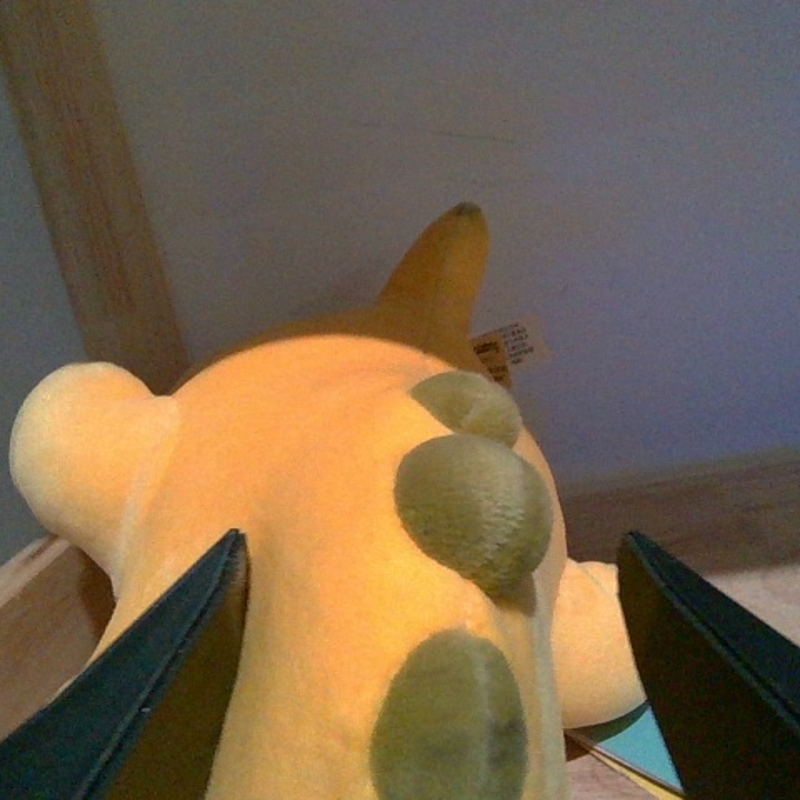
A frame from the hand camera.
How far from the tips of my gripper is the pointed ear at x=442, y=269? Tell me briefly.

219 millimeters away.

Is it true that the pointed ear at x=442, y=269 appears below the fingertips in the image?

No.

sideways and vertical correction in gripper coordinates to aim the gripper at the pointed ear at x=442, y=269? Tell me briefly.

The gripper should go 24 millimeters right and 27 millimeters down.

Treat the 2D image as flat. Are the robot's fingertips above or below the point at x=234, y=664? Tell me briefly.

The robot's fingertips appear above the point at x=234, y=664 in the 2D image.

